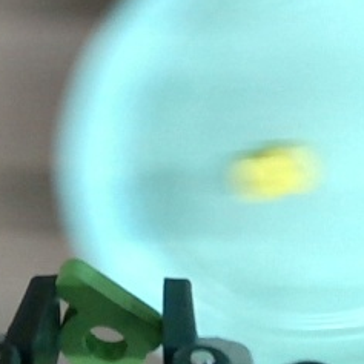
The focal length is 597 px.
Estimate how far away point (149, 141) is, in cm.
22.2
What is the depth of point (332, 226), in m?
0.237
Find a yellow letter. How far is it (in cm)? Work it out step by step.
Position in the image: (275, 172)
Endpoints: (230, 181), (319, 162)
Size in the image = √((319 − 230)² + (181 − 162)²) = 91 px
Physical size ≈ 3.5 cm
Depth = focal length × physical size / size in the image = 597 × 3.5 / 91 = 23.0 cm
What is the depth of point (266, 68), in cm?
21.7
